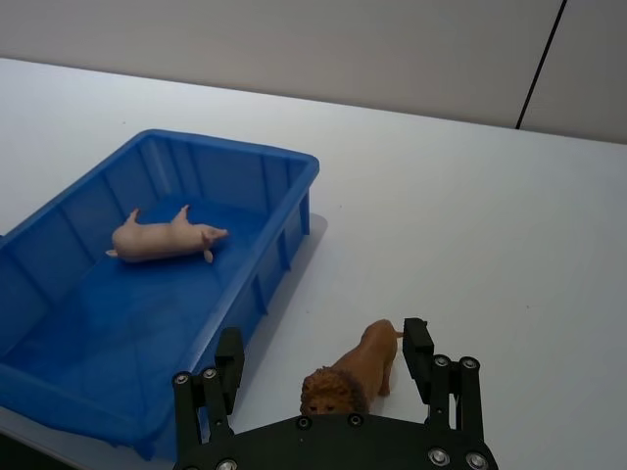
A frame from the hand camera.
Do you think the surface at (318, 273) or the surface at (554, 34) is closer to the camera?
the surface at (318, 273)
Distance of the box located at (236, 149) from the lens? No need to be exact.
around 13 inches
whether the brown doll located at (358, 372) is farther from the viewer than the pink doll located at (162, 238)
(yes/no)
no
Need the farther of the surface at (450, 54) and the surface at (553, 368) from the camera.
the surface at (450, 54)
the camera and the surface at (78, 447) more than 4 inches apart? (yes/no)
yes
